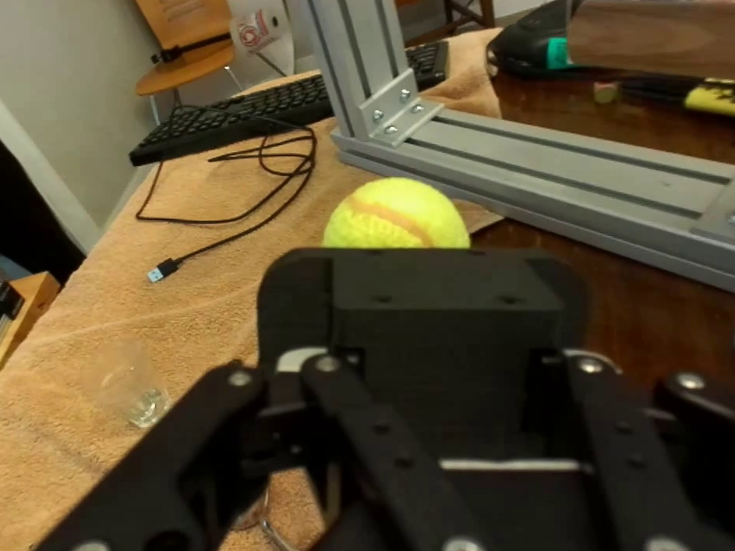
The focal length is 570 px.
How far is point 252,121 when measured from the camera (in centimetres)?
74.6

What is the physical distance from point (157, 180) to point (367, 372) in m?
0.693

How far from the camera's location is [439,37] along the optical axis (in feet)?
8.330

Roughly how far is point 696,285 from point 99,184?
2269 millimetres

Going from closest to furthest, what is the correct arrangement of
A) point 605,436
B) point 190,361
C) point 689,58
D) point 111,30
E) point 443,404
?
point 605,436, point 443,404, point 689,58, point 190,361, point 111,30

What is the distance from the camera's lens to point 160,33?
8.238 ft

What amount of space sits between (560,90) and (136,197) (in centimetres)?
53.2

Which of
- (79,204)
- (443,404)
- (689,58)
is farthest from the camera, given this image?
(79,204)

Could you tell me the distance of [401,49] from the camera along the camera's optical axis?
0.573 m

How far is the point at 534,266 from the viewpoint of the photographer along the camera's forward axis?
6.51 inches

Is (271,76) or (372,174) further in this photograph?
(271,76)

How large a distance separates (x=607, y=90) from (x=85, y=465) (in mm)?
583

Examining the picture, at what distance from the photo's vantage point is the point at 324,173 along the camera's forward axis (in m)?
0.638

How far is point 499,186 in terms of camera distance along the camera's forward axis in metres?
0.485

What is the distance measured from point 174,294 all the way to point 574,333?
467 millimetres

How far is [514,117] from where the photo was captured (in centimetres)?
62.2

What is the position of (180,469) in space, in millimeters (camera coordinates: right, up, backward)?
(-30, -31, -89)

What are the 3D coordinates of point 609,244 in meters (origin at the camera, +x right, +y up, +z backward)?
(0.178, 0.023, -0.442)

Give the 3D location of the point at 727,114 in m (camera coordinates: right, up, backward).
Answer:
(0.302, 0.135, -0.509)

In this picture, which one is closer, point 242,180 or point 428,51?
point 242,180

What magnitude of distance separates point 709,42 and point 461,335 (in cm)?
27.9

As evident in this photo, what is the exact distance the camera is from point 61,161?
2.045 m

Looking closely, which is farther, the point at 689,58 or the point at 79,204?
the point at 79,204
